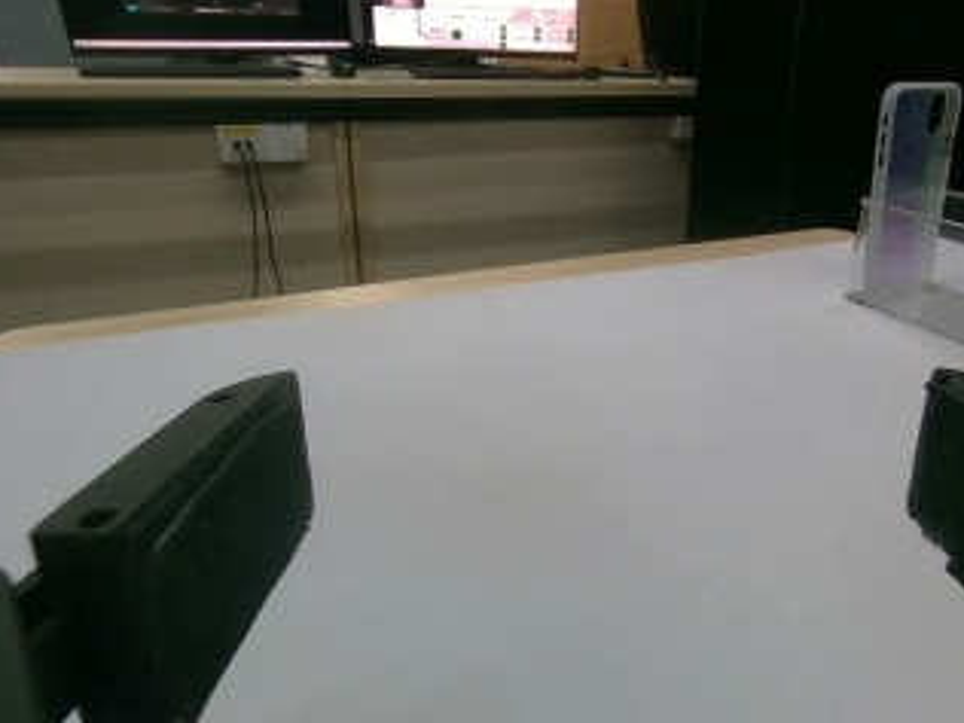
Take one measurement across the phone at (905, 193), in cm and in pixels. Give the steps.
Actual span ≈ 14.1 cm
Edge pixels: (890, 289), (924, 84)
Span in the image = √((924 − 890)² + (289 − 84)²) = 208 px
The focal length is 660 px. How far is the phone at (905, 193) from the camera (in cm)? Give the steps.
Distance from the camera = focal length × actual span / span in the image = 660 × 14.1 / 208 = 44.7 cm
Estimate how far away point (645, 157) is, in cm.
185.7
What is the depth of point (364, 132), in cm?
144.8
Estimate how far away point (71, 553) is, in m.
0.056
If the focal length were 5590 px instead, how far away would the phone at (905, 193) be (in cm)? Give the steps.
Distance from the camera = focal length × actual span / span in the image = 5590 × 14.1 / 208 = 378.9 cm
